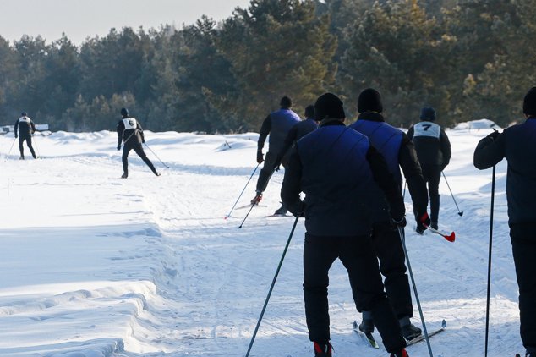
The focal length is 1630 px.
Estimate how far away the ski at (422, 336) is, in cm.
1309.4
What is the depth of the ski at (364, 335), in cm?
1295.3
